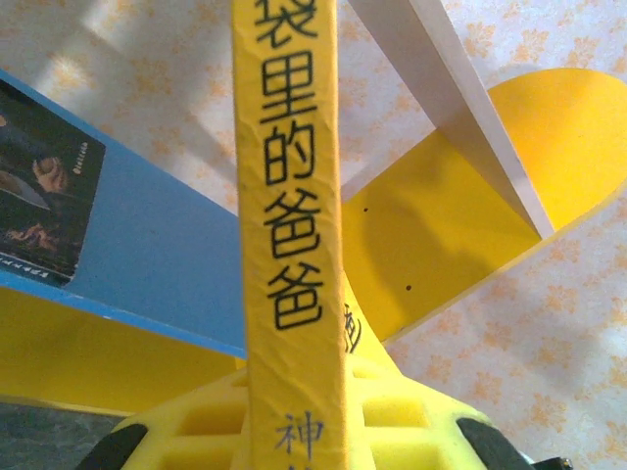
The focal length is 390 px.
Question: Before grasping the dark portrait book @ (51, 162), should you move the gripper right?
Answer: No

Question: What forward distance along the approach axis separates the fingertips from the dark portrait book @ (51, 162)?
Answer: Ignoring sideways offset, the dark portrait book @ (51, 162) is ahead of the fingertips along the gripper's pointing direction by 19.7 centimetres.

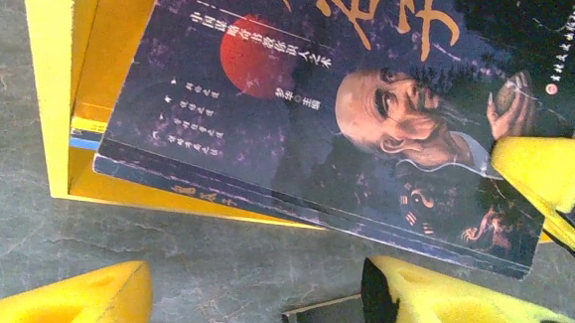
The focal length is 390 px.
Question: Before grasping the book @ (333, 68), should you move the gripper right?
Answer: Yes

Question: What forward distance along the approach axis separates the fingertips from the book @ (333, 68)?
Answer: Ignoring sideways offset, the book @ (333, 68) is ahead of the fingertips along the gripper's pointing direction by 10.8 centimetres.

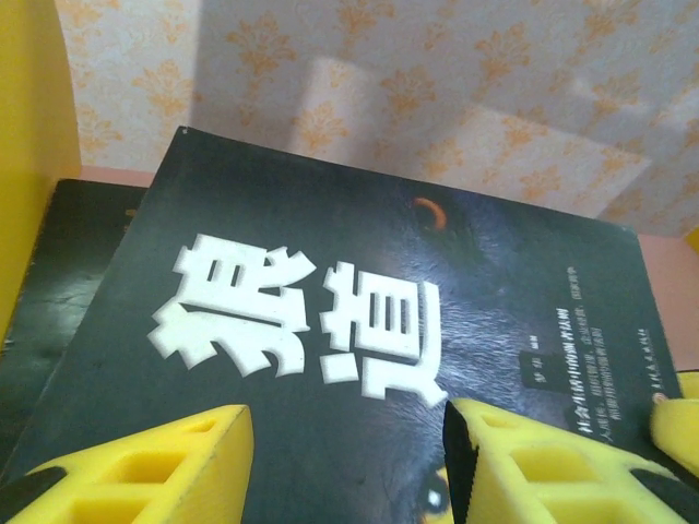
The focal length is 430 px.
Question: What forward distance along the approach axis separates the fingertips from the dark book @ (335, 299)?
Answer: Ignoring sideways offset, the dark book @ (335, 299) is ahead of the fingertips along the gripper's pointing direction by 5.5 centimetres.

